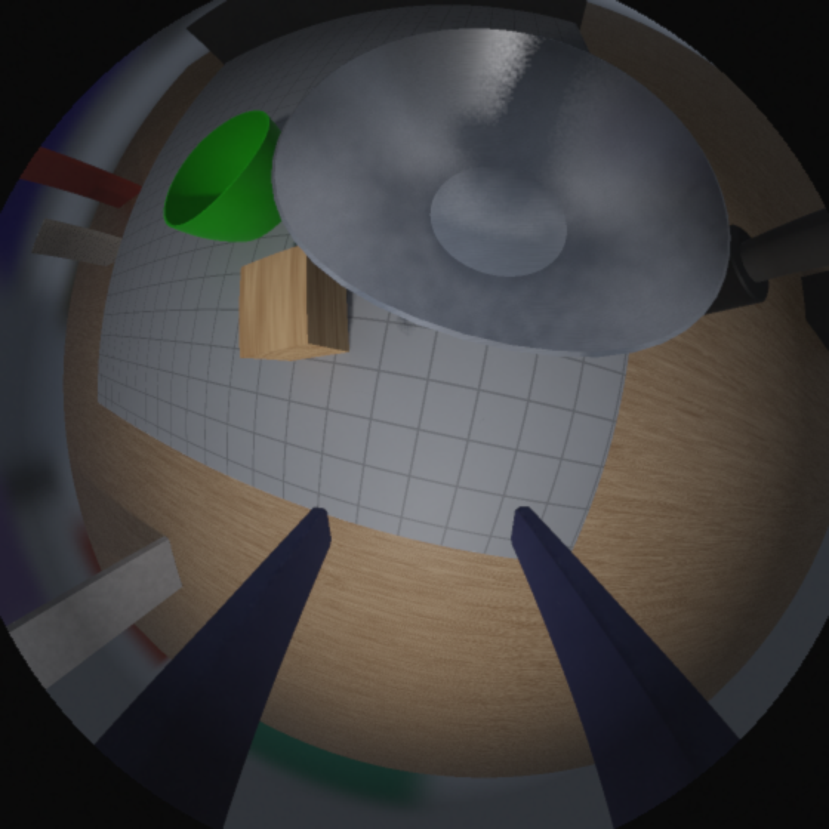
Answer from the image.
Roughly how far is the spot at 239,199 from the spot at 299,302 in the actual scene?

roughly 0.117 meters

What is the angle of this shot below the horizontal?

roughly 78 deg

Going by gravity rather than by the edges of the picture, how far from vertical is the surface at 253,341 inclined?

roughly 90 deg

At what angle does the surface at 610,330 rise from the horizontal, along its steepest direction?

roughly 62 deg

